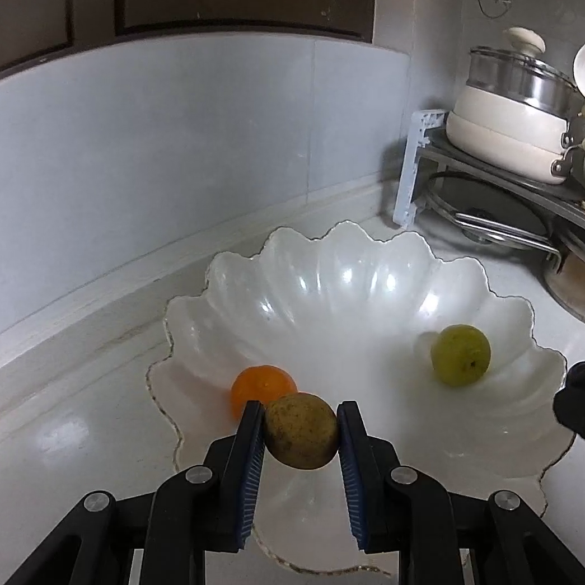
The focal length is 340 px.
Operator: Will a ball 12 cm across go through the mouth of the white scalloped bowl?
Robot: Yes
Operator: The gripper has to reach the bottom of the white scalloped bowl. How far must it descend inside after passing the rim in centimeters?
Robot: 6 cm
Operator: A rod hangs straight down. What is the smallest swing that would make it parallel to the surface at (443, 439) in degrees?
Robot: 83°
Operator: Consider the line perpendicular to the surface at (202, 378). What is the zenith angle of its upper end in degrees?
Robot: 54°
